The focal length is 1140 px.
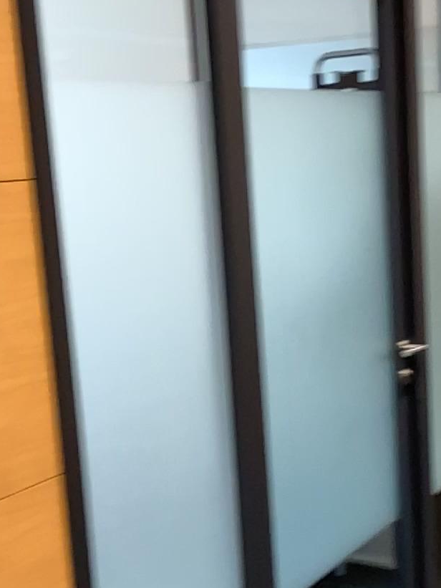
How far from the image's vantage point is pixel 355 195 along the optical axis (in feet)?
10.4

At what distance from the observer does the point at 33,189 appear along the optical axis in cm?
195

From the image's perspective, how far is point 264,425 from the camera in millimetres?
2695

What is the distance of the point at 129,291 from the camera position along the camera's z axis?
2229mm

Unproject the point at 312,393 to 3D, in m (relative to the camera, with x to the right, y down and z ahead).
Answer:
(0.24, 0.26, 2.95)

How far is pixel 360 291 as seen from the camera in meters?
3.19

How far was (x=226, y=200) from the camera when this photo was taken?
257 centimetres

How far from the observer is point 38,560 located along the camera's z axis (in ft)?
6.46

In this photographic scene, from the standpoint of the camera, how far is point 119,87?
7.26ft

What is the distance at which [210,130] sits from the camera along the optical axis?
254cm
